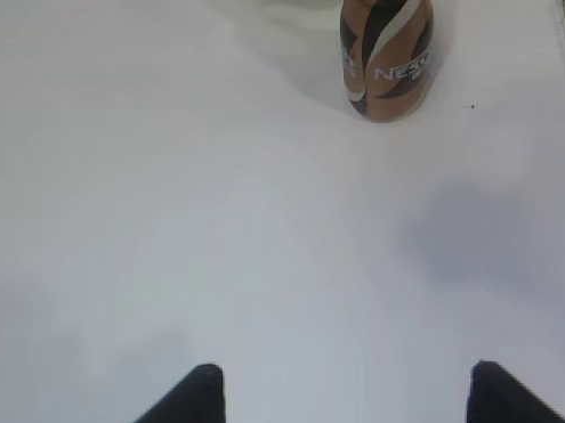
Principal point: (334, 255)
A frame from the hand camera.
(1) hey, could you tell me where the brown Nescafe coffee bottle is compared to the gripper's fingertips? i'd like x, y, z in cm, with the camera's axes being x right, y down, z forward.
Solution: (2.6, -15.2, 18.6)
